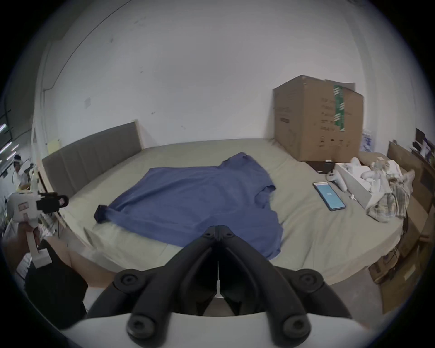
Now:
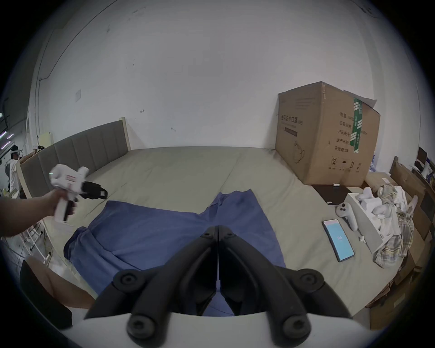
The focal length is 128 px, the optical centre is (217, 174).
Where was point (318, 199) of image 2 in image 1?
[309, 170]
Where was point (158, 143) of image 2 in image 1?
[169, 140]
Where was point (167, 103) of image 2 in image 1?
[176, 104]
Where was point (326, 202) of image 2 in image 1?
[317, 171]
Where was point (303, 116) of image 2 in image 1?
[292, 105]
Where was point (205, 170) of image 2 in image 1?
[214, 156]
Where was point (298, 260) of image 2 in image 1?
[292, 206]
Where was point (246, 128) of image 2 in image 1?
[247, 121]
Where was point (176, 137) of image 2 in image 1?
[186, 134]
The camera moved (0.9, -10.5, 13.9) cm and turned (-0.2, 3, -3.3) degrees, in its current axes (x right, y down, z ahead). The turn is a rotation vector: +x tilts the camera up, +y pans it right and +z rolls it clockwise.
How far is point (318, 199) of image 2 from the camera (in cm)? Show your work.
Match in image 1: (309, 170)
Lens distortion: too large to triangulate
Depth by eye: about 44.2 cm
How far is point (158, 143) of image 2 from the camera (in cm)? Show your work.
Match in image 1: (169, 140)
Lens distortion: too large to triangulate
Depth by eye: about 119.9 cm
